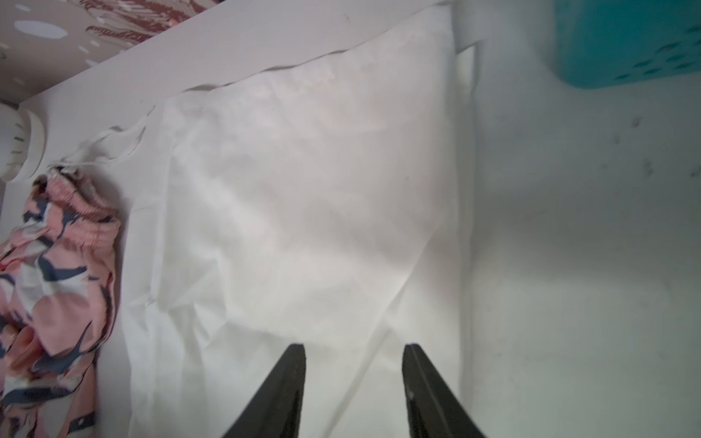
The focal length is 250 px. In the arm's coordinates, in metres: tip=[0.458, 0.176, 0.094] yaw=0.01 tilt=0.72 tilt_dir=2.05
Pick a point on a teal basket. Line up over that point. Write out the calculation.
Teal basket: pixel (624, 41)
Where the gripper would land: (394, 315)
Gap right in the image: about 0.115 m
Gap up in the image: about 0.127 m
Image right, in the arm's axes = (cos(yaw), sin(yaw)) = (cos(0.01), sin(0.01)) = (1.000, 0.010)
Image up, in the arm's axes = (-sin(yaw), cos(yaw)) = (-0.010, 1.000)
Move = gap right * image right + gap up * image up = 0.115 * (1.000, 0.010) + 0.127 * (-0.010, 1.000) = (0.114, 0.128) m
Goal = tip + move = (0.458, 0.176) + (0.114, 0.128) = (0.572, 0.304) m
Length of the move = sqrt(0.114^2 + 0.128^2) = 0.171 m
Lined up before the move (within 0.02 m)? 0.171 >= 0.02, so no
